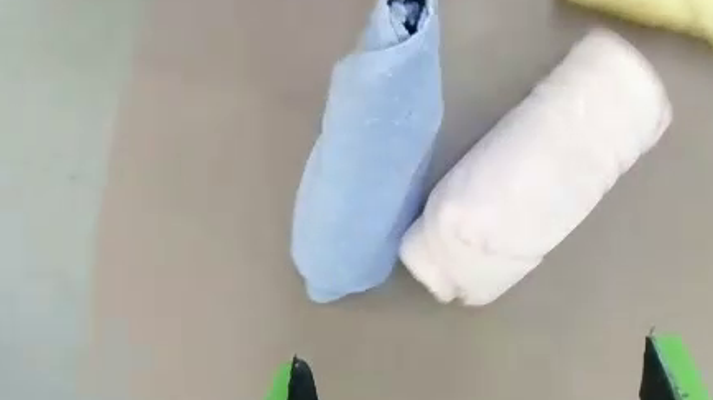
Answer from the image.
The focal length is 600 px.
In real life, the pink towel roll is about twenty-two centimetres long.
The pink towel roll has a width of nine centimetres.
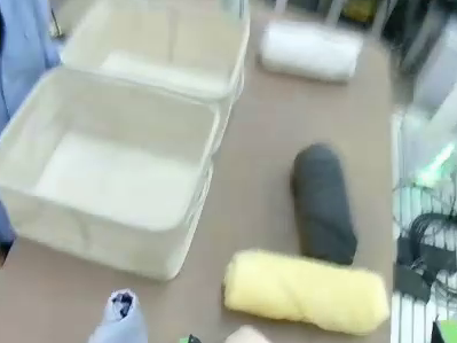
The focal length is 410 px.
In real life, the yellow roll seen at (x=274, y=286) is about twenty-three centimetres long.
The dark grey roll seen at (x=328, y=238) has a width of nine centimetres.
